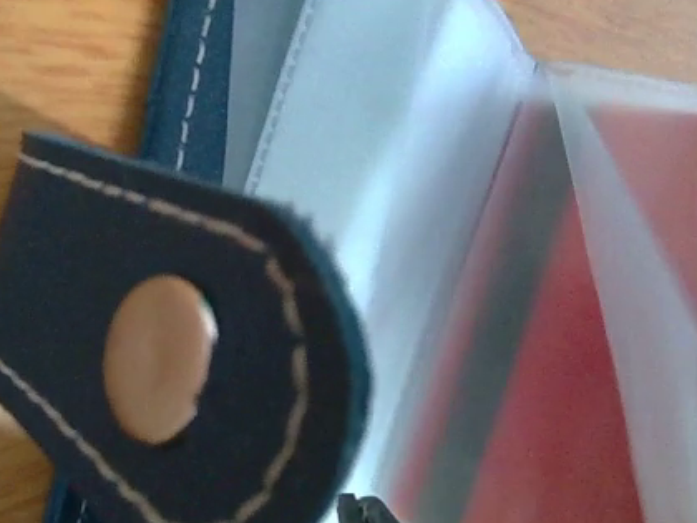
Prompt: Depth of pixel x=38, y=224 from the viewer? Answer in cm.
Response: Somewhere near 5.8 cm.

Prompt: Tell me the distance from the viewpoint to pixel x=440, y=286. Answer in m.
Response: I'd estimate 0.120 m.

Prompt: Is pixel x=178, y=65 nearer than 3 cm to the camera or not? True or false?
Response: False.

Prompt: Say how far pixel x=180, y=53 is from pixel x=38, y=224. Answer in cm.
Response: Close to 2.6 cm.

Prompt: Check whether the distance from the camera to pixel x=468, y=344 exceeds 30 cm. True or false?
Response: False.

